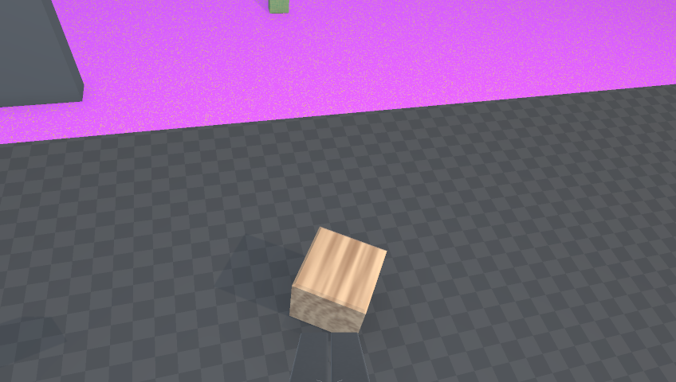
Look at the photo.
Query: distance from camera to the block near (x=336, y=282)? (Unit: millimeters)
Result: 198 mm
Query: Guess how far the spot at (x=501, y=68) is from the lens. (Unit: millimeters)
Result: 1791 mm
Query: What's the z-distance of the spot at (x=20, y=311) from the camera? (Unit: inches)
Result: 8.2 in
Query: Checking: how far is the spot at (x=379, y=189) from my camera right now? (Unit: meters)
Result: 0.277 m
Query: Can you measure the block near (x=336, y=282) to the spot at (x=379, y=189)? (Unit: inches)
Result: 3.6 in
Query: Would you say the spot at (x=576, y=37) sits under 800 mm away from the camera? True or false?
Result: False
